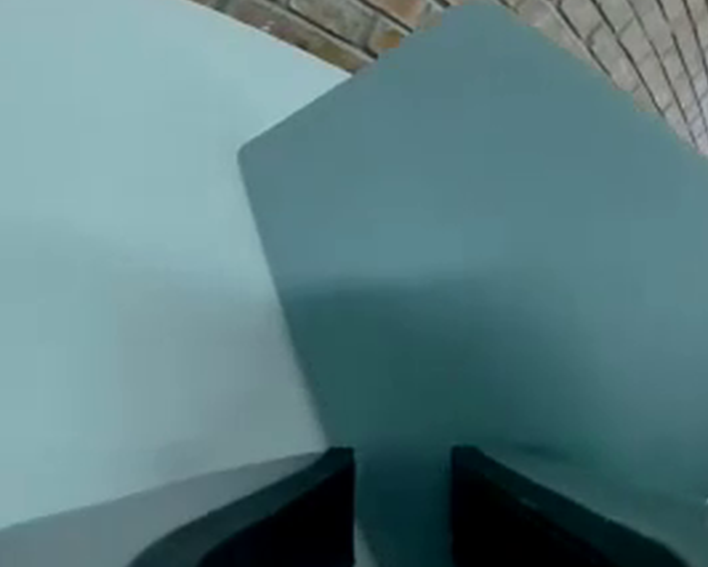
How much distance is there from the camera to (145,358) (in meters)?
0.114

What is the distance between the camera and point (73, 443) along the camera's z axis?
90 mm

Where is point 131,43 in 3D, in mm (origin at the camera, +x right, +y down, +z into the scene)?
(-143, -145, 215)

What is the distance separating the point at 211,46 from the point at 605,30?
2.304 feet

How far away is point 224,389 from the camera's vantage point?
0.122 meters

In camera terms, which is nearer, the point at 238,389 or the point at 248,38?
the point at 238,389

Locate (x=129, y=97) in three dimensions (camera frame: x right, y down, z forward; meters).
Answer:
(-0.117, -0.093, 0.184)

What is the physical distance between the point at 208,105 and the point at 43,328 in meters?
0.167

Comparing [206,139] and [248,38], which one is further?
[248,38]

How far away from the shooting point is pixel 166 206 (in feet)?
0.507

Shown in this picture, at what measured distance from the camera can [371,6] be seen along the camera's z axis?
46.3cm

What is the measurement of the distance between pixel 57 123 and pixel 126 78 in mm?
62

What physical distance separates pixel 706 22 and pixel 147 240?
3.669 ft

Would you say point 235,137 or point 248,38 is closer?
point 235,137

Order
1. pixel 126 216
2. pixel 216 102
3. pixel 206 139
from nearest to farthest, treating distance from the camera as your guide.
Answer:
pixel 126 216 → pixel 206 139 → pixel 216 102

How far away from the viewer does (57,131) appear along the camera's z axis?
144 mm

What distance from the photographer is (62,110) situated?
15.3 cm

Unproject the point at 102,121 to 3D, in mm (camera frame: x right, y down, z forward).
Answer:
(-116, -71, 163)

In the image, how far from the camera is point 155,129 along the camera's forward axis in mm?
181

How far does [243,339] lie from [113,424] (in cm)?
5.1

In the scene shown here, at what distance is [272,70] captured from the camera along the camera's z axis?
1.006ft

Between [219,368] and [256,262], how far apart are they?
5.3cm

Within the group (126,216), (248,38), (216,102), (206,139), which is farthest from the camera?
(248,38)
